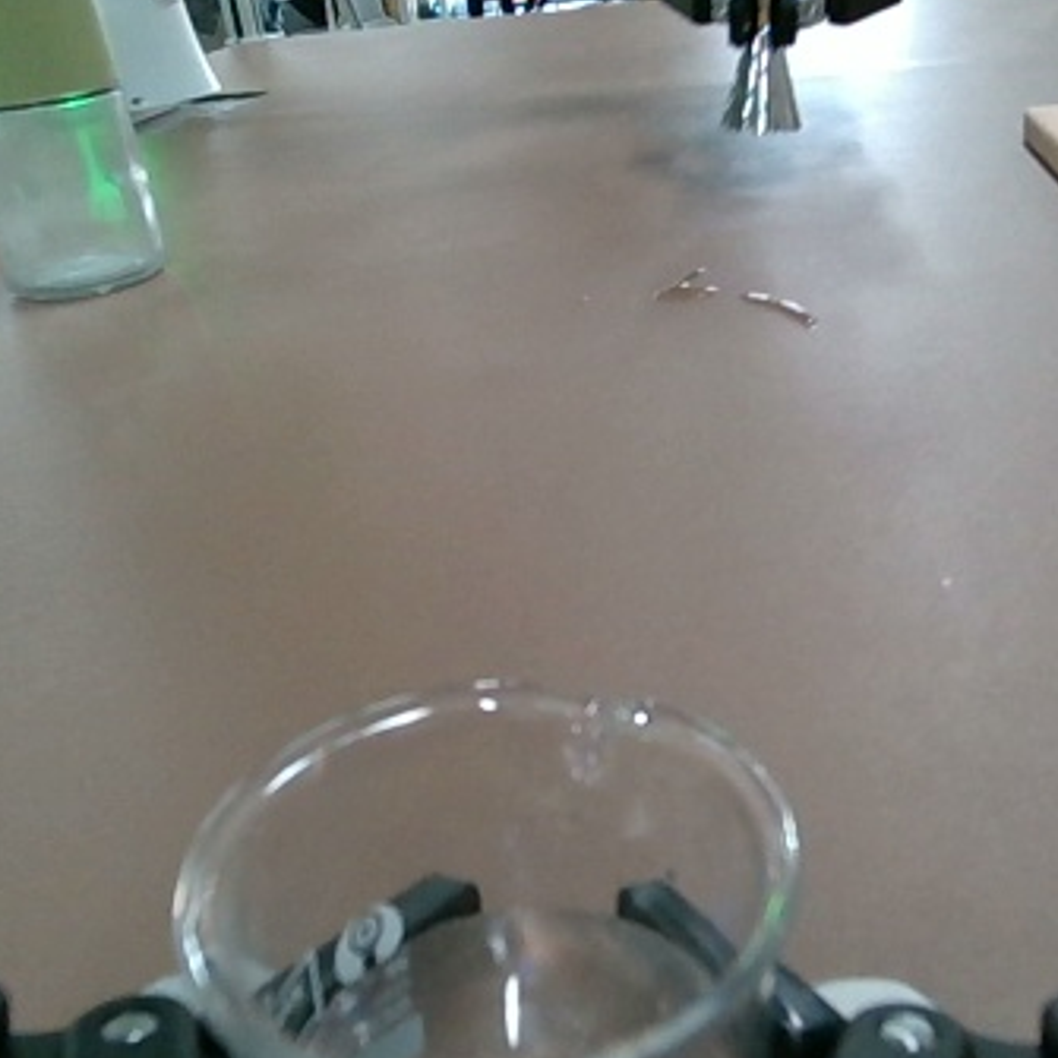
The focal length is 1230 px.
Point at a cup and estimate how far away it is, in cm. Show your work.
Pixel: (468, 1034)
Opposite edges: (181, 952), (778, 952)
Size in pixels = 778 − 181 = 597 px
Physical size ≈ 6.3 cm
Distance = focal length × physical size / size in pixels = 1230 × 6.3 / 597 = 13.0 cm
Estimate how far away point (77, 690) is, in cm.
25.4
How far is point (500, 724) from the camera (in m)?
0.214
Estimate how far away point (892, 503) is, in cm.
29.3
